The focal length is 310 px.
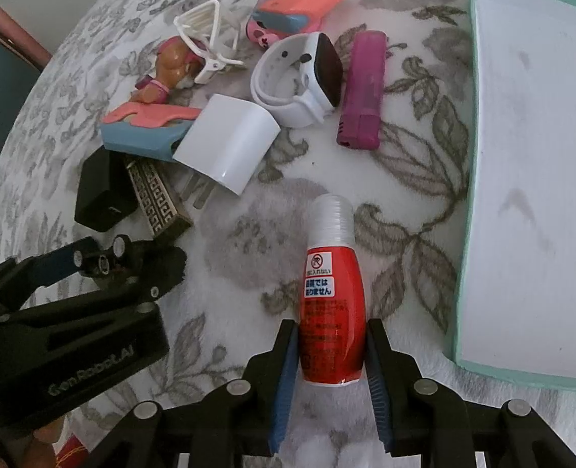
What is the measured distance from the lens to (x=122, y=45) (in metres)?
0.284

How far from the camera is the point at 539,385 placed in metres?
0.072

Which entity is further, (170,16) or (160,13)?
(160,13)

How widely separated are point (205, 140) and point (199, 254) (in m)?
0.061

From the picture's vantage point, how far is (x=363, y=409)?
0.378 feet

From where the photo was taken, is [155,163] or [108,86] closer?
[155,163]

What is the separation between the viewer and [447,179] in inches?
5.01

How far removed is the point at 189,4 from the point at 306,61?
0.235 metres

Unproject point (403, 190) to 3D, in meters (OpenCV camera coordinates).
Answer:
(0.052, -0.020, 0.134)

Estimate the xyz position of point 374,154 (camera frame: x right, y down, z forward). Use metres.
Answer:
(0.041, -0.039, 0.143)

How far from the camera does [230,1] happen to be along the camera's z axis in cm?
23.7

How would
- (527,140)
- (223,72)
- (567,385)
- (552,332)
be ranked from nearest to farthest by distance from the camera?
(567,385), (552,332), (527,140), (223,72)

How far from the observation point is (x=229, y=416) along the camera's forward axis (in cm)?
6.7

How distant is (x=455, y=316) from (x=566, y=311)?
0.214 feet

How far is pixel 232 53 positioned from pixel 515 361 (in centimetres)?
24.8

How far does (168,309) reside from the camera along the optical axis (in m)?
0.165

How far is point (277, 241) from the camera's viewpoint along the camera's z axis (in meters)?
0.151

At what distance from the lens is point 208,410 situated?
68mm

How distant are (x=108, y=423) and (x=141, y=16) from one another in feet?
1.508

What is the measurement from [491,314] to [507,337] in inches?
0.51

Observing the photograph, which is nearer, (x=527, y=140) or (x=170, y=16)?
(x=527, y=140)

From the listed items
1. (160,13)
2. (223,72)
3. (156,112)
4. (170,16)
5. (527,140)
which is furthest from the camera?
(160,13)

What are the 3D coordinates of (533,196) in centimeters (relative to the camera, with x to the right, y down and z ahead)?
(10.9, -1.8, 10.7)
